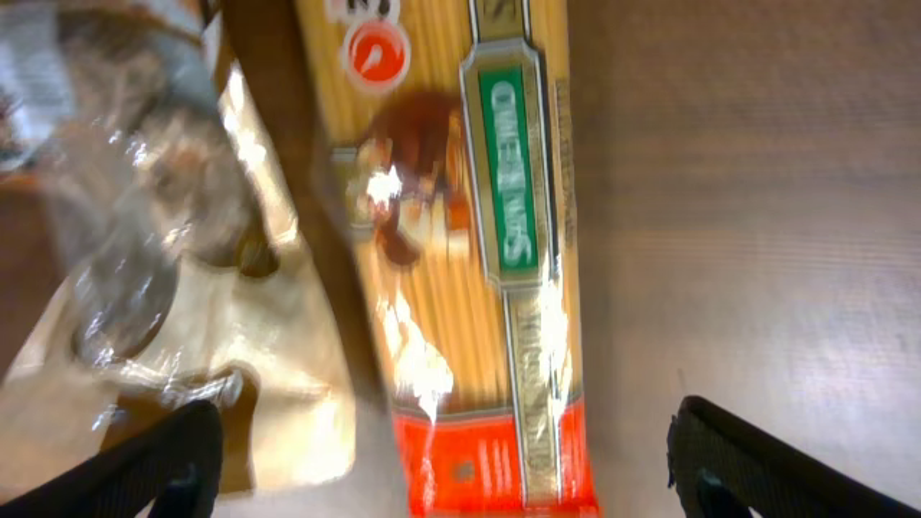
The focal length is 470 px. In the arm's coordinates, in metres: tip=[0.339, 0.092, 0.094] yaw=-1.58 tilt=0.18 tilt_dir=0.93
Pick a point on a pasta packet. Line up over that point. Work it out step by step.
Pasta packet: pixel (475, 216)
Going straight down, the gripper lands at: (491, 285)
Error right in the image ≈ -0.005 m
Error up in the image ≈ 0.025 m
Image right, in the arm's axes = (cos(yaw), sin(yaw)) = (cos(-1.58), sin(-1.58)) = (-0.009, -1.000)
Image up, in the arm's axes = (-sin(yaw), cos(yaw)) = (1.000, -0.009)
Move = error right × image right + error up × image up = -0.005 × (-0.009, -1.000) + 0.025 × (1.000, -0.009) = (0.025, 0.005) m
New position = tip + move = (0.339, 0.092) + (0.025, 0.005) = (0.364, 0.097) m
Distance to move = √(0.025² + 0.005²) = 0.025 m
Lined up to begin with (within 0.02 m)? 0.025 ≥ 0.02, so no
